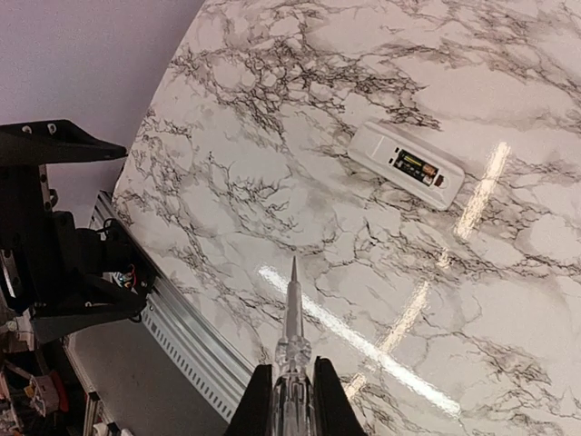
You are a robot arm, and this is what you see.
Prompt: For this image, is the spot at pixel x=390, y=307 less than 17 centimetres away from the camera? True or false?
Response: false

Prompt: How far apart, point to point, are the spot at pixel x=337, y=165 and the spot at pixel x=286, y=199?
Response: 7.9 centimetres

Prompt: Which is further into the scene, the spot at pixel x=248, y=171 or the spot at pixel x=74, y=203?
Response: the spot at pixel x=74, y=203

